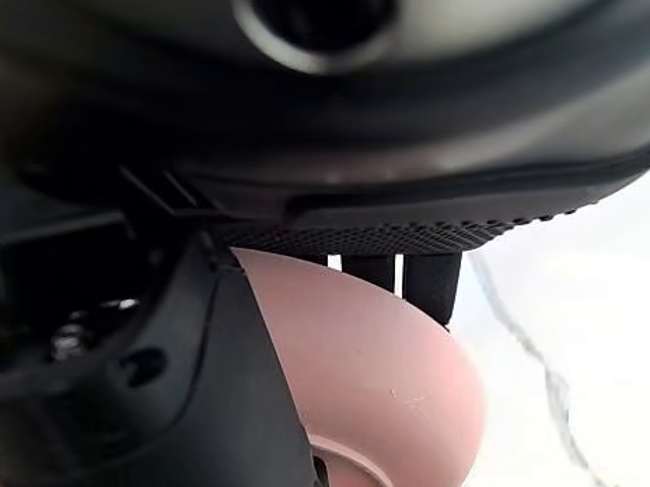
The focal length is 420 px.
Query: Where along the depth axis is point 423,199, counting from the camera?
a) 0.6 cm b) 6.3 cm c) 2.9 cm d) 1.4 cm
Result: b
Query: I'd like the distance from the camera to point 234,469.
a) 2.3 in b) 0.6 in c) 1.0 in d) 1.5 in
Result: a
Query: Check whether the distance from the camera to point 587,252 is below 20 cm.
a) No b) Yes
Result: a
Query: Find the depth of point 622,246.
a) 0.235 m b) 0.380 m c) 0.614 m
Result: b
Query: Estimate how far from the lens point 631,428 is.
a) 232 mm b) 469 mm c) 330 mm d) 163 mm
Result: c
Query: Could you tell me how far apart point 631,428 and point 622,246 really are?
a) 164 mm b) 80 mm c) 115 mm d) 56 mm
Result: a
